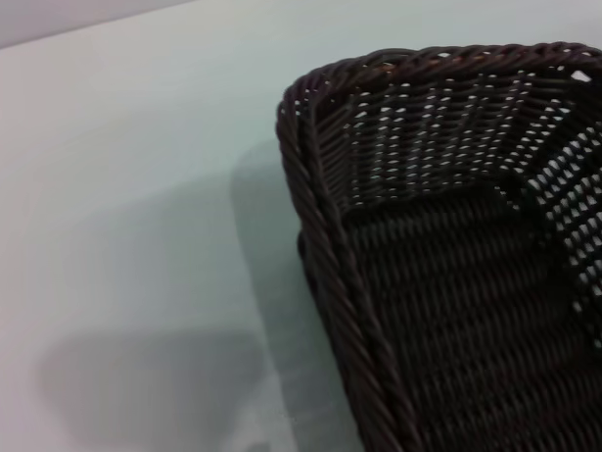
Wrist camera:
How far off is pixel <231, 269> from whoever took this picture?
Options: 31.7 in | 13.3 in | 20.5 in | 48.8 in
13.3 in
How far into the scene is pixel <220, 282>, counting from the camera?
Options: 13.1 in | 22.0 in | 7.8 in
13.1 in
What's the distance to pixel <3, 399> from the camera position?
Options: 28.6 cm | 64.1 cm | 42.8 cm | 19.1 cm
28.6 cm
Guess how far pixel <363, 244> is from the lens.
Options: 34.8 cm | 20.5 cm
34.8 cm
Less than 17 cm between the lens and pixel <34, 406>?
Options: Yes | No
No
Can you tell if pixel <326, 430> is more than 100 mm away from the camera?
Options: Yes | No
Yes
